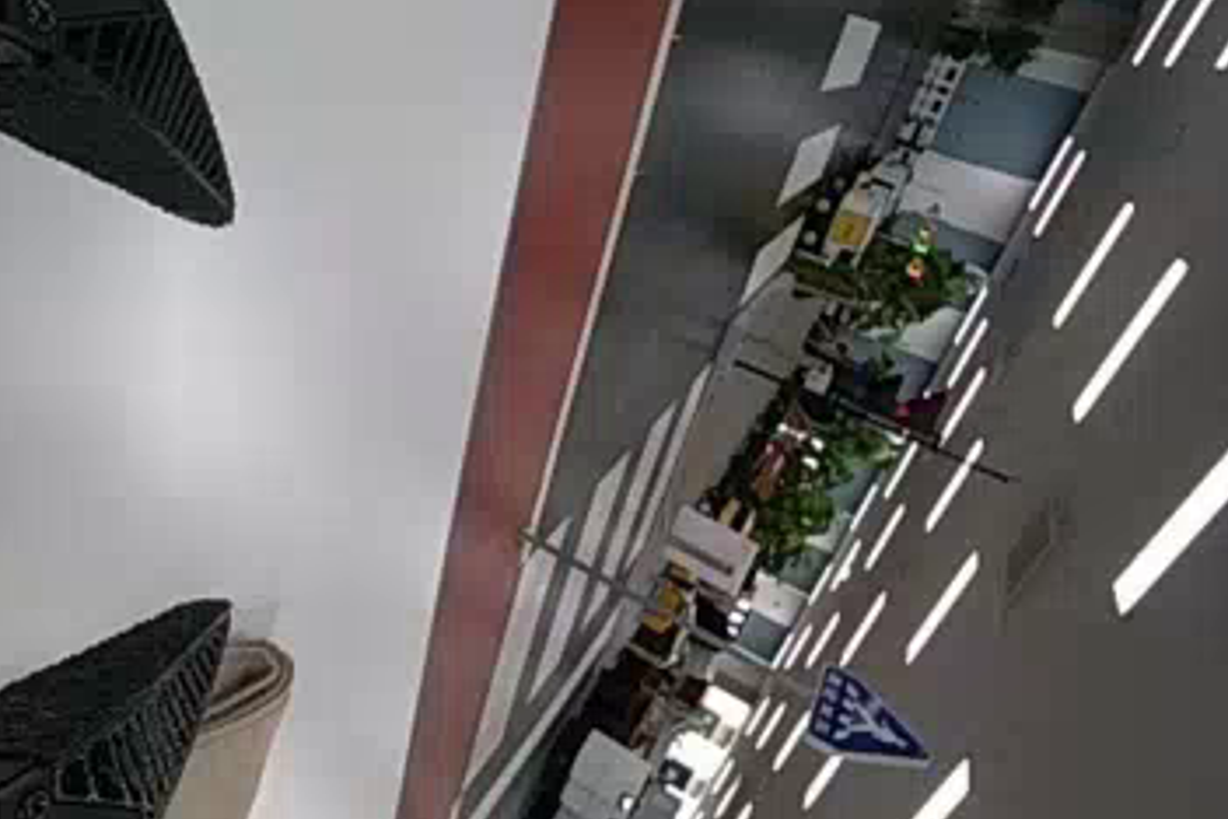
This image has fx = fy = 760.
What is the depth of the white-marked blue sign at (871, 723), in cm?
324.4
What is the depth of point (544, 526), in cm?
411.0
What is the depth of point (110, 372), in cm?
29.5
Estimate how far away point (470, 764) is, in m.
5.085
